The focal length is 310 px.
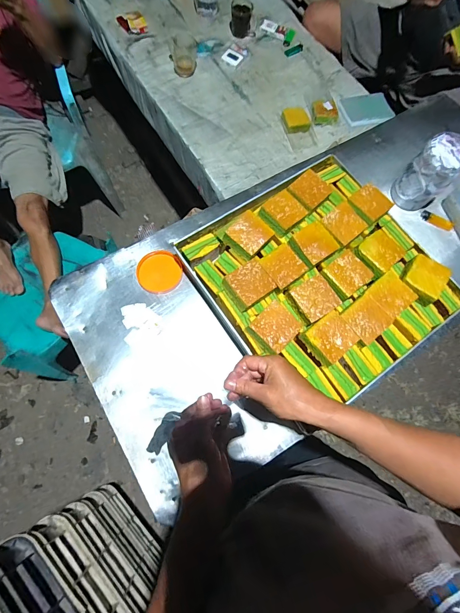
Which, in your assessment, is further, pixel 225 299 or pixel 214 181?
pixel 214 181

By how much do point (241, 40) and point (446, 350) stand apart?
1557 mm

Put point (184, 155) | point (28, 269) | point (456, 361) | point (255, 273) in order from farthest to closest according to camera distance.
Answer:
point (456, 361) → point (28, 269) → point (184, 155) → point (255, 273)

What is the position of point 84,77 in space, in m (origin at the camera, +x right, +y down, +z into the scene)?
(-0.827, -1.302, 1.753)

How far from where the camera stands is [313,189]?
0.65 m

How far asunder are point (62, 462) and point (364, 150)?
158.8cm

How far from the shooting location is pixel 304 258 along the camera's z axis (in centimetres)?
60.2

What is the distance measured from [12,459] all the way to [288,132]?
1.64 m

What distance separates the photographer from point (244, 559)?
323mm

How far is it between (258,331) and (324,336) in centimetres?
12.0

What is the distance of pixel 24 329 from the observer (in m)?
1.03

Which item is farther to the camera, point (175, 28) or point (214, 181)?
point (175, 28)

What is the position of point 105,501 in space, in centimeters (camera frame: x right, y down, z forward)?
(-40.2, 63.3, 99.7)

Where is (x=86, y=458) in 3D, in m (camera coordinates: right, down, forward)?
(-0.602, 0.637, 1.292)

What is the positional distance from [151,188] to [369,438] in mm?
1694

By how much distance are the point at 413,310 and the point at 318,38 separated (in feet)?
3.94

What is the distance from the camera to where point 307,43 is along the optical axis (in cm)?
113.6

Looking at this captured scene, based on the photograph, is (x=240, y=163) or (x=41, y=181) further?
(x=41, y=181)

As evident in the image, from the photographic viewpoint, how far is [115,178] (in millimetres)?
1738

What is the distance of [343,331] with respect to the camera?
559mm

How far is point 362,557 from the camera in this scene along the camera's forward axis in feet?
0.87

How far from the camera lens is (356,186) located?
0.71 meters

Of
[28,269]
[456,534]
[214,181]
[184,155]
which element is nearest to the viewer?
[456,534]
